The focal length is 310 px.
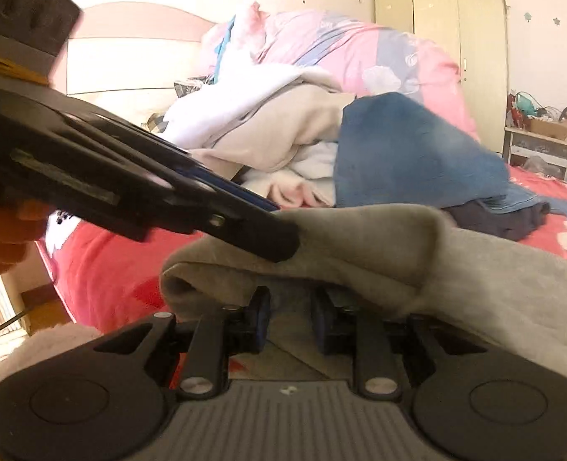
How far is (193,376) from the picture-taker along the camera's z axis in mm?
64

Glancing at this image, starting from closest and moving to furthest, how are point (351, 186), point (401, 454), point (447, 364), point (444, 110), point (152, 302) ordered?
point (401, 454) → point (447, 364) → point (152, 302) → point (351, 186) → point (444, 110)

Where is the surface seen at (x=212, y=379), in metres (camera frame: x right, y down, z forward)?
(-0.016, 0.033, 0.063)

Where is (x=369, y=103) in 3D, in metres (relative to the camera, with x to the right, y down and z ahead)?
(0.135, -0.204, 0.455)

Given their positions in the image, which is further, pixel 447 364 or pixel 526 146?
pixel 526 146

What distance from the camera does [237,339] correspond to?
0.303 ft

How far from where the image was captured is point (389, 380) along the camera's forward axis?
61 mm

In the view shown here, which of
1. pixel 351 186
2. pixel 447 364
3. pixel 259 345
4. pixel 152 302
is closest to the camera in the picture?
pixel 447 364

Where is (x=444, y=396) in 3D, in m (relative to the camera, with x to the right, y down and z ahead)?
(0.033, 0.034, 0.052)

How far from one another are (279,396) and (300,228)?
0.237ft

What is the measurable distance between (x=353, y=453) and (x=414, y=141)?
453 millimetres

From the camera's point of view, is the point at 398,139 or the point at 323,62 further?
the point at 323,62

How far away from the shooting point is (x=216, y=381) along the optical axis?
6.2 centimetres

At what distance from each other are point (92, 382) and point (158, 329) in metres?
0.03

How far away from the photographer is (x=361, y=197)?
14.62 inches

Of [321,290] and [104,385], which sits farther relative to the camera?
[321,290]

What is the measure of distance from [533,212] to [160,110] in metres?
1.07

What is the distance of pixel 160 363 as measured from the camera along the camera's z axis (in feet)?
0.24

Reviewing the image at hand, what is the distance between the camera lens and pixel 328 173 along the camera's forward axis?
462 mm

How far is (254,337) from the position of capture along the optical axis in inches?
3.68

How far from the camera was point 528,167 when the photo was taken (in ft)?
5.17

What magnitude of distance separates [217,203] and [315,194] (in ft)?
1.15

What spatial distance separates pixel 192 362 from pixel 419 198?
36.0 cm
